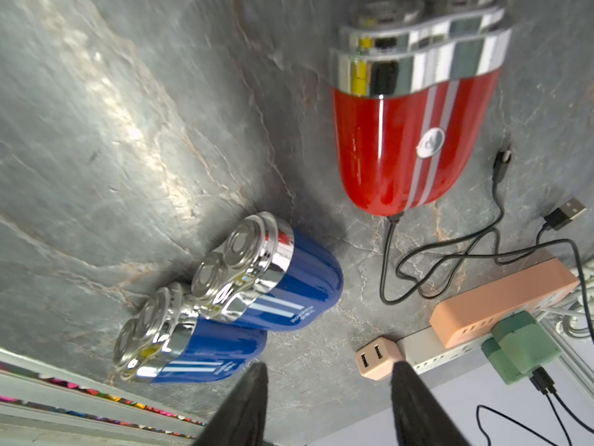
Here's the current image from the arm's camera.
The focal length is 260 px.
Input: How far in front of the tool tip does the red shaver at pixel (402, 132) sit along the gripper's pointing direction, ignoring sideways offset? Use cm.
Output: 2.4
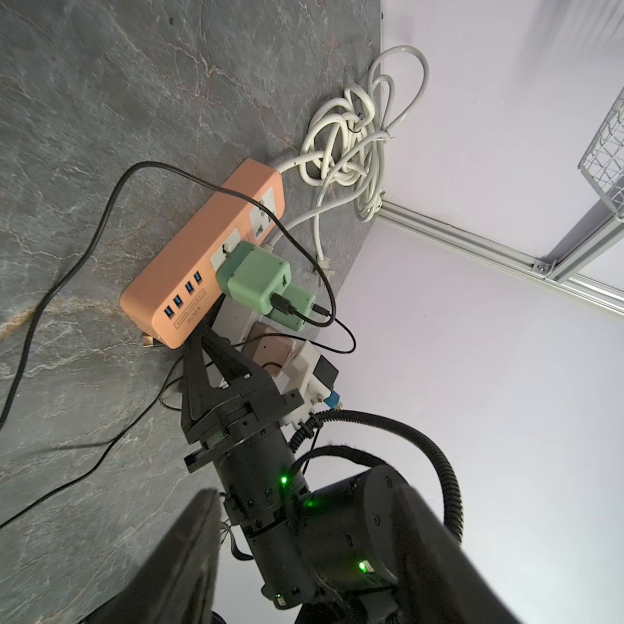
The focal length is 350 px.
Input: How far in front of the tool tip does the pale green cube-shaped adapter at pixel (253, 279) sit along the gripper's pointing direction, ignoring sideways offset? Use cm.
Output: 18.7
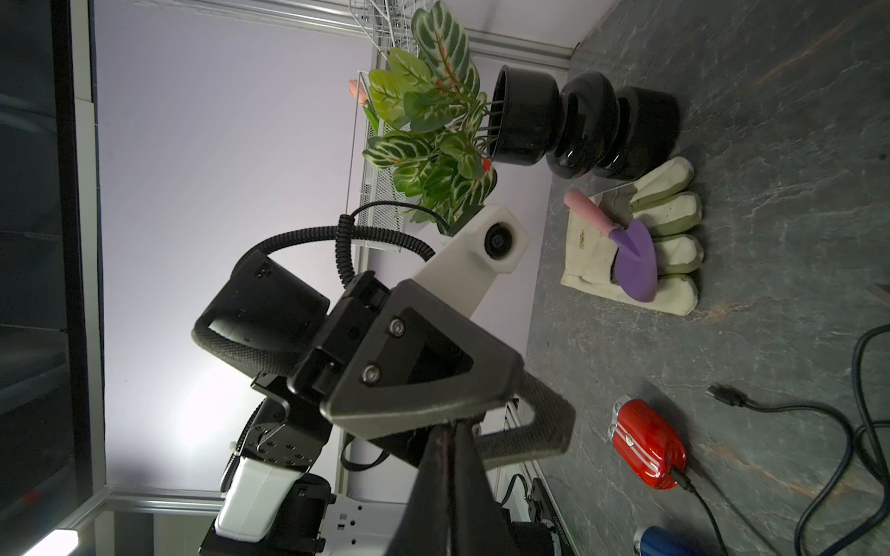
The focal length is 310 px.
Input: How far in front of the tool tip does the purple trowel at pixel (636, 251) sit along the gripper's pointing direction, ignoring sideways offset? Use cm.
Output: 25.2
